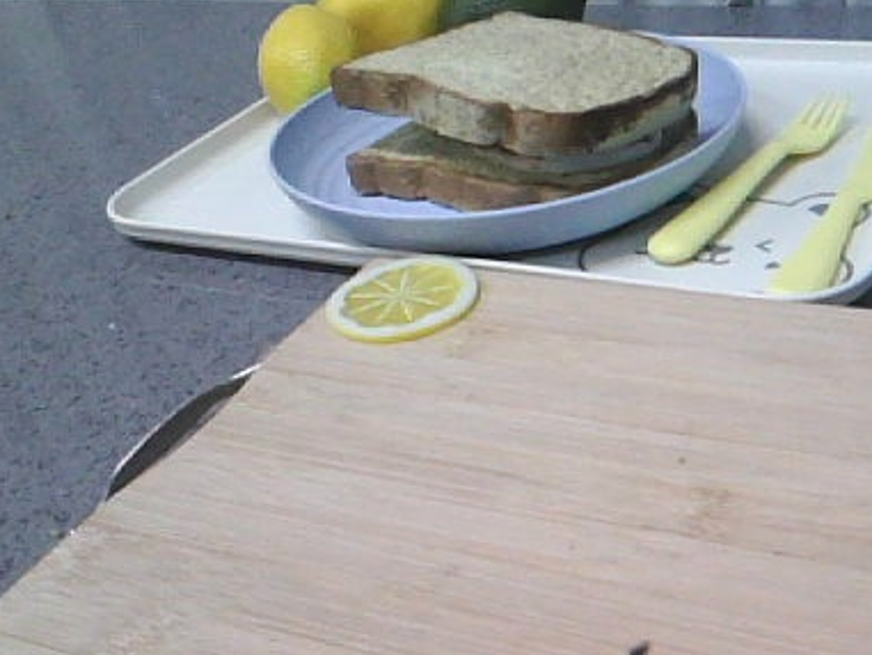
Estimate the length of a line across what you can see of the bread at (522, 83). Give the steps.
True size: about 15.4 cm
Opposite edges: (358, 58), (690, 109)
Size in the image = sqrt((690 - 358)^2 + (109 - 58)^2) = 336 px
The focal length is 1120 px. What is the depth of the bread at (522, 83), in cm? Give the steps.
Depth = focal length * true size / size in the image = 1120 * 15.4 / 336 = 51.3 cm
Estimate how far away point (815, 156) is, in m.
0.529
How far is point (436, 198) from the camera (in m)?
0.514
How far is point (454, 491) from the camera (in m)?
0.343
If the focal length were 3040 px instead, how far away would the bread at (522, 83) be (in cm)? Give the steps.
Depth = focal length * true size / size in the image = 3040 * 15.4 / 336 = 139.3 cm
